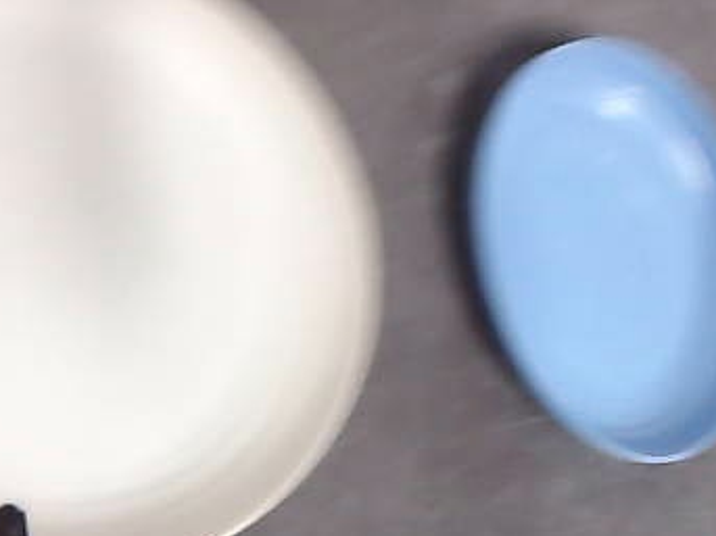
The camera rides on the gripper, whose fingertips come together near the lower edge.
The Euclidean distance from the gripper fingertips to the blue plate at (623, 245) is 36.6 centimeters.
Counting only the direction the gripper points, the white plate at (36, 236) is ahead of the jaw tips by 18.7 centimeters.
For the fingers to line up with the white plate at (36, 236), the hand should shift 11.2 centimeters to the left.
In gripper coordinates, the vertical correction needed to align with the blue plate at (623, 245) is 6.7 centimeters down.
